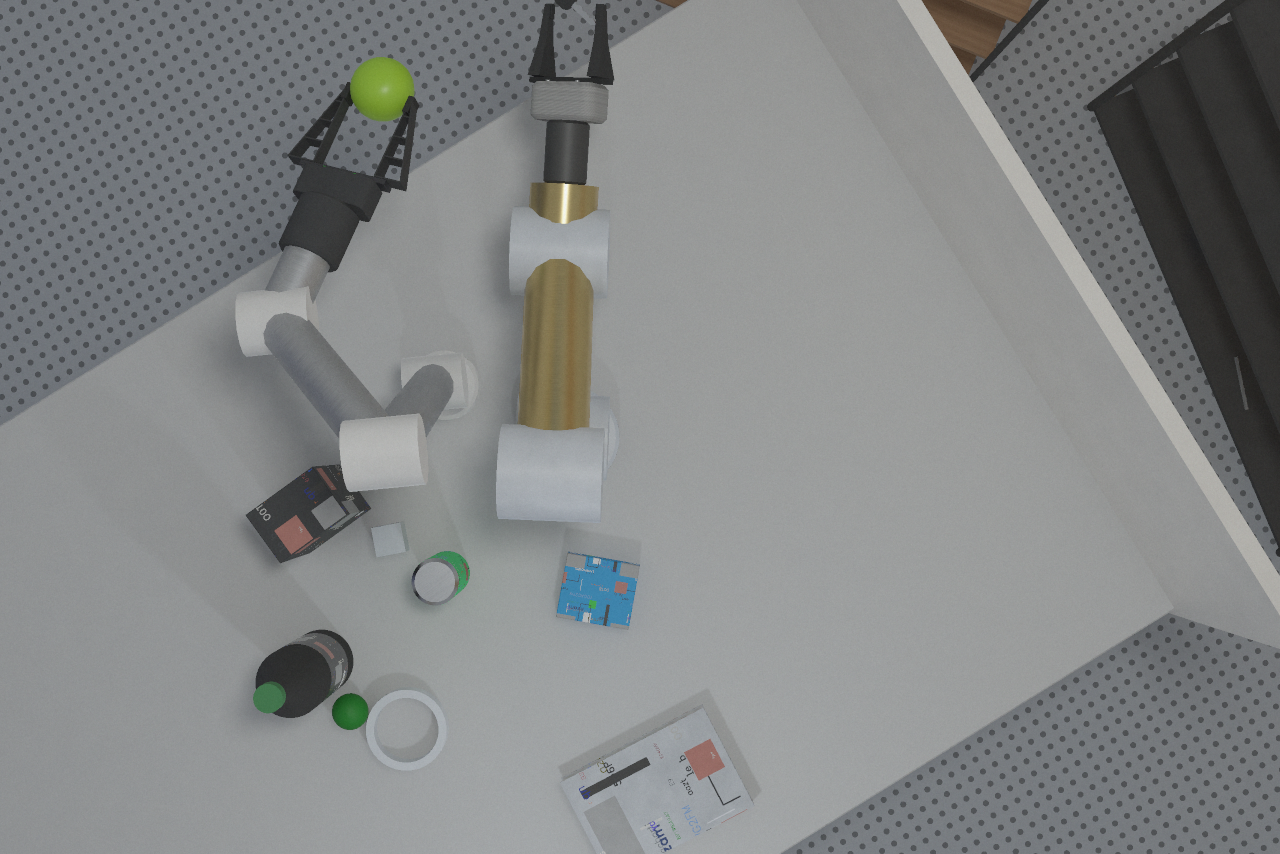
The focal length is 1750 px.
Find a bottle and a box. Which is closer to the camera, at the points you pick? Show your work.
Bottle: pixel (303, 674), depth: about 186.5 cm
Box: pixel (598, 590), depth: about 205.5 cm
Comparison: 186.5 < 205.5
Answer: bottle
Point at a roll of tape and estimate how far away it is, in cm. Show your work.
Location: (386, 754)
Opposite edges: (377, 758), (437, 699)
Size in the image = sqrt((437 - 377)^2 + (758 - 699)^2) = 84 px
True size: about 9.9 cm
Distance from the camera = focal length * true size / size in the image = 1750 * 9.9 / 84 = 206.2 cm
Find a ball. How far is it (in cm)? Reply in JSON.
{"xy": [350, 711], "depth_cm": 204.0}
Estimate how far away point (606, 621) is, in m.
2.055
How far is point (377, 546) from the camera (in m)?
2.049
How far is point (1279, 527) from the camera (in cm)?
273.0
